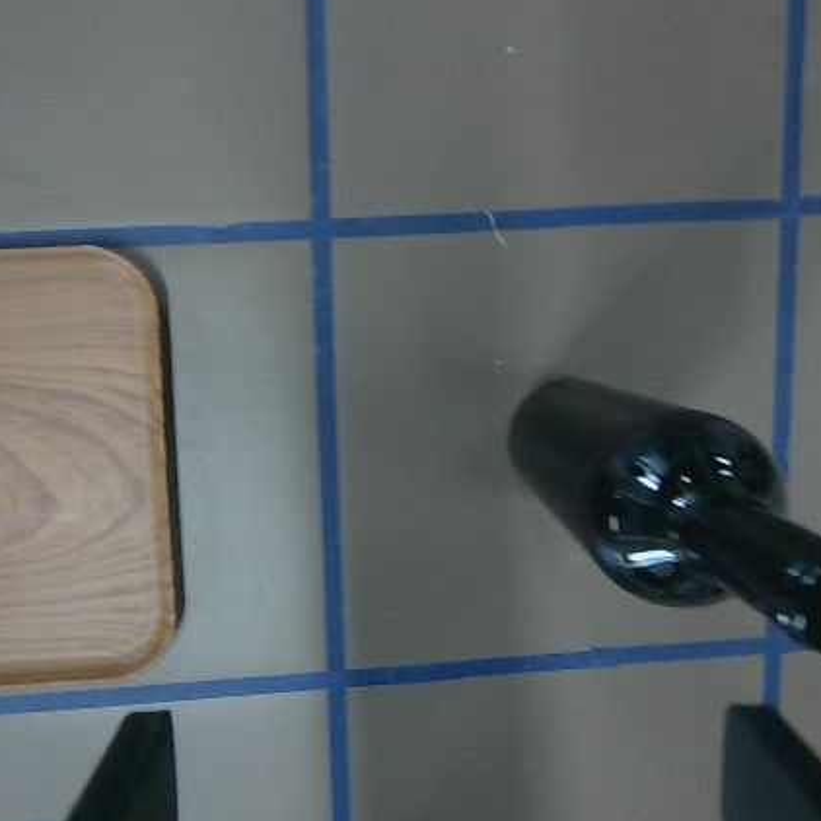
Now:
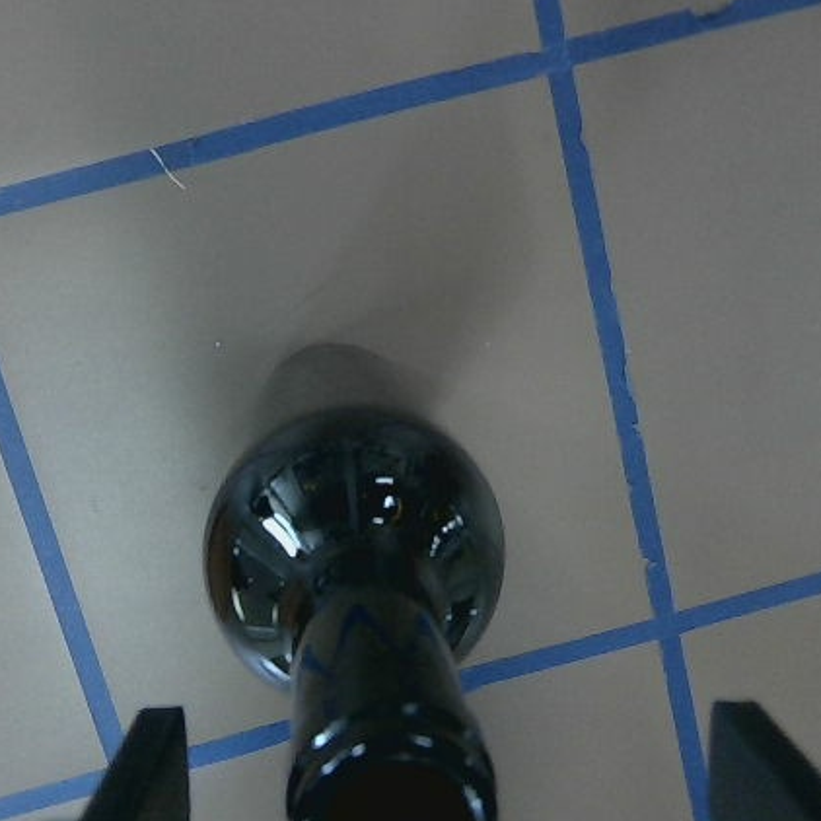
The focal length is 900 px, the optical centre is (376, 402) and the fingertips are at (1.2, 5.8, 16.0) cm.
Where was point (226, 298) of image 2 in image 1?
[511, 329]
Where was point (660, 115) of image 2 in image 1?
out of view
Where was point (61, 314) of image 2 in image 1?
[390, 317]
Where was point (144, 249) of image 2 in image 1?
[464, 283]
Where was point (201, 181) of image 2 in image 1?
[517, 242]
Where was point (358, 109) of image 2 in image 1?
[642, 214]
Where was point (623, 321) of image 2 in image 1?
[793, 407]
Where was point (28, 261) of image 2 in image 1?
[378, 274]
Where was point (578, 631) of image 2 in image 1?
[703, 635]
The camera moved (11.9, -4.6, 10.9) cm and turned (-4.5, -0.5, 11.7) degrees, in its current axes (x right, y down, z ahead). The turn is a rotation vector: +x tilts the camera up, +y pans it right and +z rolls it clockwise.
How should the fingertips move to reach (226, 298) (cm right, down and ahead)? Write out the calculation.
In image 1: (511, 329)
Lens distortion: small
With the camera's turn undone = (511, 329) rotated by (4.5, 0.5, -11.7) degrees = (495, 230)
Disparity in x = 495 - 226 = 269 px
Pixels from centre = 495 - 376 = 119 px
Depth = (focal length × move right - pixels from centre × move ahead) / disparity = (900 × 11.9 - 119 × 10.9) / 269 = (10710 - 1297.1) / 269 = 9412.9 / 269 = 35.0 cm
Right of the camera = (x - centre x) × depth / focal length = (226 - 376) × 35.0 / 900 = -5.8 cm
Down from the camera = (y - centre y) × depth / focal length = (298 - 402) × 35.0 / 900 = -4.0 cm
Offset = (right, down, depth) - fingertips = (-5.8, -4.0, 35.0) - (1.2, 5.8, 16.0) = (-7.0, -9.8, 19.0) cm
Would closing now pinch that exact spot? no
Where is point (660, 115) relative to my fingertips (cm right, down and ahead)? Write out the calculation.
In image 1: out of view, so can't triangulate
Estimated depth ≈ 34.6 cm
Right of the camera = (x - centre x) × depth / focal length = (660 - 376) × 34.6 / 900 = 10.9 cm
Down from the camera = (y - centre y) × depth / focal length = (115 - 402) × 34.6 / 900 = -11.0 cm
Offset = (right, down, depth) - fingertips = (10.9, -11.0, 34.6) - (1.2, 5.8, 16.0) = (9.7, -16.8, 18.6) cm
Would closing now pinch that exact spot? no
